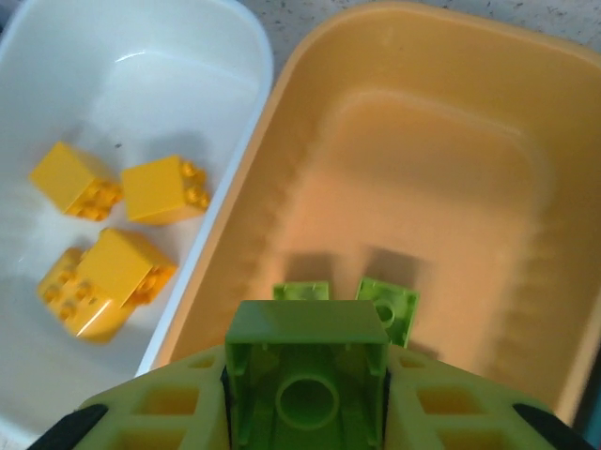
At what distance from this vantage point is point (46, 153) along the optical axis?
246 mm

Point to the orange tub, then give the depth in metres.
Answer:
(441,122), 0.222 metres

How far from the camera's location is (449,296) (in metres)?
0.21

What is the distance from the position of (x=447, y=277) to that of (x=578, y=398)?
0.276ft

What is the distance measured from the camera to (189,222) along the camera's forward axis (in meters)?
0.24

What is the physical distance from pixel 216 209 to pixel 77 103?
16.0 cm

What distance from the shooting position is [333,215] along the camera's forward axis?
0.742ft

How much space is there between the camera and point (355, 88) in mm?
220

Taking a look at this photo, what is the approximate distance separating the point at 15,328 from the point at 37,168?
0.372ft

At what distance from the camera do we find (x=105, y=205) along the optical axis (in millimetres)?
244

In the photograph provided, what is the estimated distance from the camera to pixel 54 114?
9.52 inches

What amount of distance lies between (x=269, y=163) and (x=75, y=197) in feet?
0.42

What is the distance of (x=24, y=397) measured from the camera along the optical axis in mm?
195

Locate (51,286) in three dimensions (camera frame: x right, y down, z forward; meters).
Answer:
(-0.159, 0.037, 0.230)

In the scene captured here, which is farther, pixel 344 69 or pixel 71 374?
pixel 71 374

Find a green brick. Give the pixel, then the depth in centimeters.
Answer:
[307, 328], 7.2 centimeters

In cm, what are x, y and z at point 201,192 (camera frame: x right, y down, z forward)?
(-6.2, -2.2, 22.6)

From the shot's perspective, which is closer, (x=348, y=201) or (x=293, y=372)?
(x=293, y=372)
